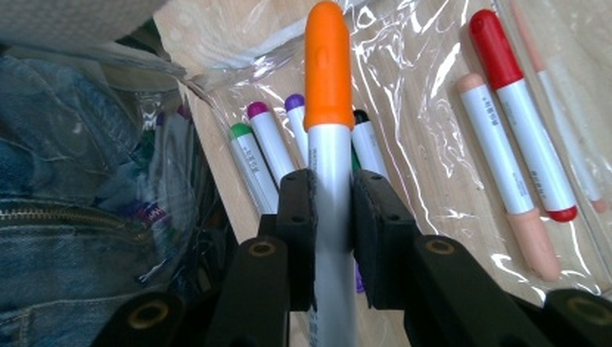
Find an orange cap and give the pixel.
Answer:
[329,77]

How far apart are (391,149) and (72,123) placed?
24.1 cm

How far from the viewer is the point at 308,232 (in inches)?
2.99

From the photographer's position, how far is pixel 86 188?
0.717 feet

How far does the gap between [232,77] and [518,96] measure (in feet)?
0.586

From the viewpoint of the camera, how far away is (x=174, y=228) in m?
0.247

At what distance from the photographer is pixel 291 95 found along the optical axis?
21.0cm

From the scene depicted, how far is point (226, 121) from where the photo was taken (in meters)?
0.223

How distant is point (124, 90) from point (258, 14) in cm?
13.1

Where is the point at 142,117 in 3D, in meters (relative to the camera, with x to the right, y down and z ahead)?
(-0.132, -0.045, 0.257)

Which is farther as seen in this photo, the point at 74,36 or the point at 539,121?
the point at 539,121

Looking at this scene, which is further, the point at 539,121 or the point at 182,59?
the point at 182,59

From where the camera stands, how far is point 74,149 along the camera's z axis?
0.756ft

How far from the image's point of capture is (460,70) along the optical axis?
20.4cm

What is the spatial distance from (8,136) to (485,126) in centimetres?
29.1

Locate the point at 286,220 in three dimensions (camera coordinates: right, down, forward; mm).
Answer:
(-5, 11, 77)

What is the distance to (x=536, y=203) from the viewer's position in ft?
0.662

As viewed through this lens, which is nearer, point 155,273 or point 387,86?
point 387,86
